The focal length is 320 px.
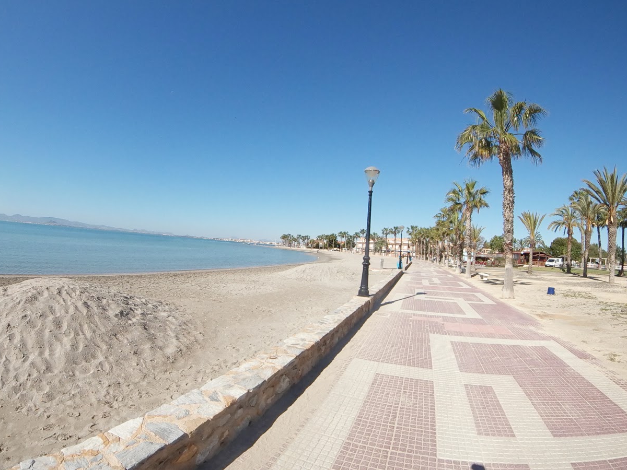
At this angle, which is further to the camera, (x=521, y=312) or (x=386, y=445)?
(x=521, y=312)

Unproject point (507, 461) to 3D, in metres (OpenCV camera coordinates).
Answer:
(1.82, 2.15, 3.05)

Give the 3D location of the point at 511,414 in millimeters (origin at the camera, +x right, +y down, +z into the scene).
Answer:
(2360, 2166, 3876)

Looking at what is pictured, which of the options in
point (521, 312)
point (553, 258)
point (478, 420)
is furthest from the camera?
point (553, 258)

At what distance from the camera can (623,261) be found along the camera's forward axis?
118ft

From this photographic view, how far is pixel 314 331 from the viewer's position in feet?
18.0

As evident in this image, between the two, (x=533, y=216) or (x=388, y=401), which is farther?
(x=533, y=216)

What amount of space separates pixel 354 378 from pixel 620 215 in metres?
48.6

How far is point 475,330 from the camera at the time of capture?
26.0 ft

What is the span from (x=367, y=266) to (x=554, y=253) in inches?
3432

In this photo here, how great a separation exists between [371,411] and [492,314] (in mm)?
8036

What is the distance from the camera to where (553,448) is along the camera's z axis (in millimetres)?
3268

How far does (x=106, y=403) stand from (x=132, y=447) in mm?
3224

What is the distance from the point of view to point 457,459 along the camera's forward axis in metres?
3.04

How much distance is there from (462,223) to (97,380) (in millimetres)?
42473

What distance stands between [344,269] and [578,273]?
27.6 metres

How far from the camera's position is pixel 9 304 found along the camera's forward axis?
581 centimetres

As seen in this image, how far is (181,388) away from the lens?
16.6 ft

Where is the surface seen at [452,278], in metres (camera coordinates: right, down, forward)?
(10.60, 3.37, 24.73)

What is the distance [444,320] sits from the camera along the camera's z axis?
8.87 meters

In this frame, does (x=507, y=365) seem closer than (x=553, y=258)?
Yes

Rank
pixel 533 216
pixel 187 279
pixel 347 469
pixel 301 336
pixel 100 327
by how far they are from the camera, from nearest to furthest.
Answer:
pixel 347 469
pixel 301 336
pixel 100 327
pixel 187 279
pixel 533 216

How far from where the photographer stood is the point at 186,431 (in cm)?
246
